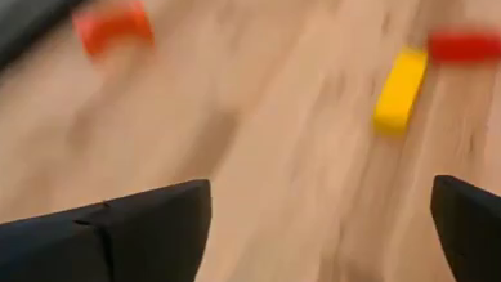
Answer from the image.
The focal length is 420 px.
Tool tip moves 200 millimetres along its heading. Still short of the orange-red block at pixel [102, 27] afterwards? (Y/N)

Y

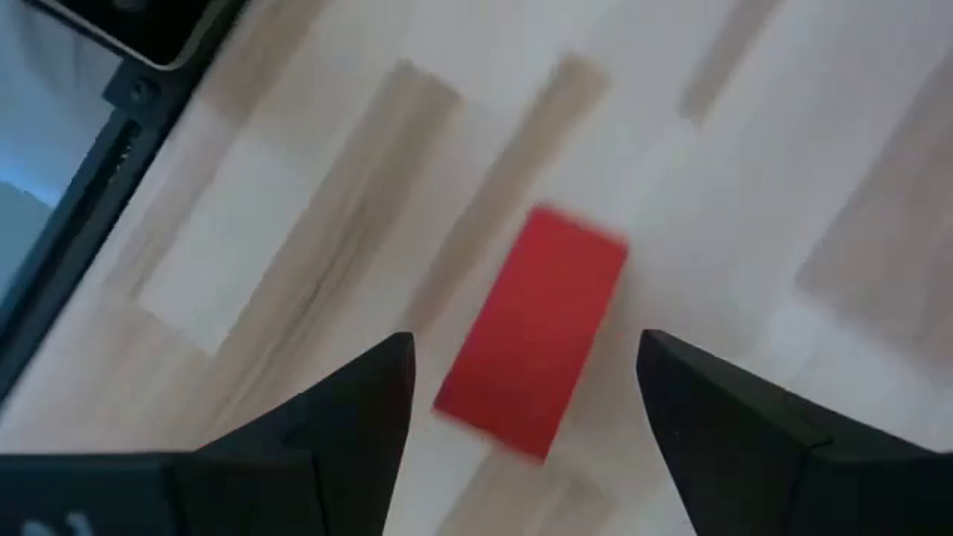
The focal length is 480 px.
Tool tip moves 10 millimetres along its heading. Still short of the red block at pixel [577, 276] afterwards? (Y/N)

Y

